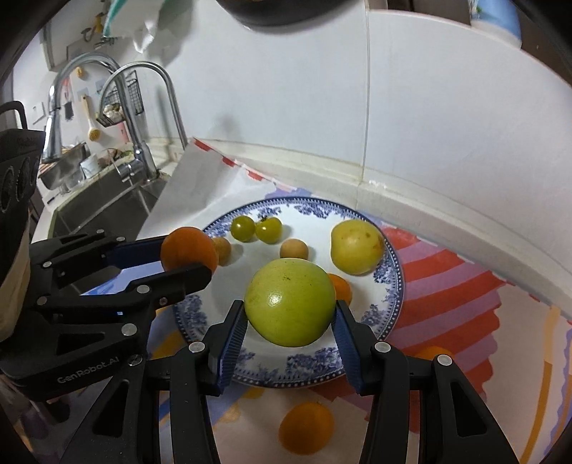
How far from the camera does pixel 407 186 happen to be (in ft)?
0.689

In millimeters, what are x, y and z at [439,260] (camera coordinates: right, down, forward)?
(159, 15, 196)

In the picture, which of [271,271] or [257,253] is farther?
[257,253]

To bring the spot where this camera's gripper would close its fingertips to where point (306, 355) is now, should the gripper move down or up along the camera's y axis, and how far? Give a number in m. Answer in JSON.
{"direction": "down", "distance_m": 0.042}

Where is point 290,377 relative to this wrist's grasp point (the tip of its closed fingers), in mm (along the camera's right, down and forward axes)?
(-1, 52, 0)

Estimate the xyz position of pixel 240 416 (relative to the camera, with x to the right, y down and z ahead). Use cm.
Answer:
(-3.5, 12.0, 11.8)

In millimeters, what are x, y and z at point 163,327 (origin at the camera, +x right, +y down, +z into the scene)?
(-117, 75, 169)

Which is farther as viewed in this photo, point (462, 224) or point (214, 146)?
point (214, 146)

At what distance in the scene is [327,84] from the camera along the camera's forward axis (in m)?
0.188

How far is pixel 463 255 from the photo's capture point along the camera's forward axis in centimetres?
18.7

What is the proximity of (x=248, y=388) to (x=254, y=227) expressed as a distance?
159mm

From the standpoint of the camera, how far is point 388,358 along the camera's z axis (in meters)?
0.067

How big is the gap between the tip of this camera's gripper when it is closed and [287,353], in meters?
0.045

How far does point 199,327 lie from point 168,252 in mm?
70

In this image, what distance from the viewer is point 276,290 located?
0.331ft

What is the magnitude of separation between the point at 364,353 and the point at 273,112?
29.0cm

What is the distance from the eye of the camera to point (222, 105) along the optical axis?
29.7 centimetres

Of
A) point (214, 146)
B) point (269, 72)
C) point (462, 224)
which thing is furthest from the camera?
point (214, 146)

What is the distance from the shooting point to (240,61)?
22.1 centimetres

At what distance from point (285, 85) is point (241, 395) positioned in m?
0.317

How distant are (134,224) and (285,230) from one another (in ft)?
1.004

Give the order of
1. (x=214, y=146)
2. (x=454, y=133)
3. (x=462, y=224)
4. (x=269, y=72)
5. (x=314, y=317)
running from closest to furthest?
(x=314, y=317)
(x=454, y=133)
(x=462, y=224)
(x=269, y=72)
(x=214, y=146)

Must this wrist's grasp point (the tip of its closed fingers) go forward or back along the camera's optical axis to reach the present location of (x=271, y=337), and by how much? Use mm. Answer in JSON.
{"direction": "back", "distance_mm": 27}

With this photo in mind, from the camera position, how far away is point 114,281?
21.3cm

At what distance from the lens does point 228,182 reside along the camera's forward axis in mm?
317

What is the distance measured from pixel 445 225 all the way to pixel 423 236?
0.031m

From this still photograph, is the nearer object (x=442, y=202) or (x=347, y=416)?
(x=347, y=416)
